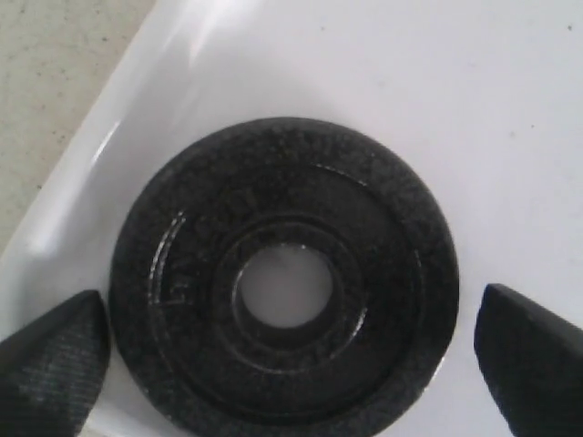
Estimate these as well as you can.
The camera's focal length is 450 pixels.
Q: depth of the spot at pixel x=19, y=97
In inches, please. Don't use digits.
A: five inches
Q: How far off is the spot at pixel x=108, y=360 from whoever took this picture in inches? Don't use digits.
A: five inches
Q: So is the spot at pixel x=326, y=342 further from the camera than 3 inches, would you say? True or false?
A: true
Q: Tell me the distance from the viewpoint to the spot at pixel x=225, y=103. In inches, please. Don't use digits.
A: five inches
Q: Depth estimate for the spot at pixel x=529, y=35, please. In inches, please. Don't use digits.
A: five inches
